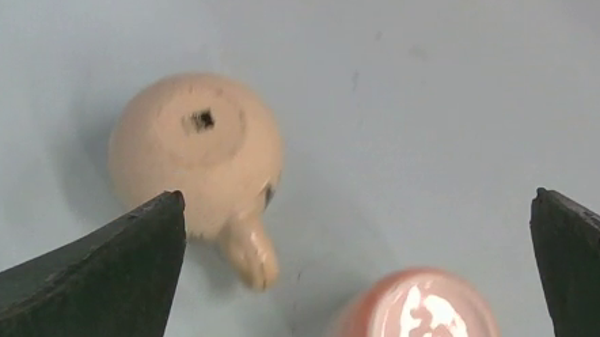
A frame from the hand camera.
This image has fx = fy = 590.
**Question:** Between saying the beige mug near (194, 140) is on the photo's right and saying it is on the photo's left, which is the mistake, the second or the first?
**Answer:** The first

**Question:** Is the statement 'the beige mug is to the right of the gripper, as the camera sees it' true or false?
**Answer:** False

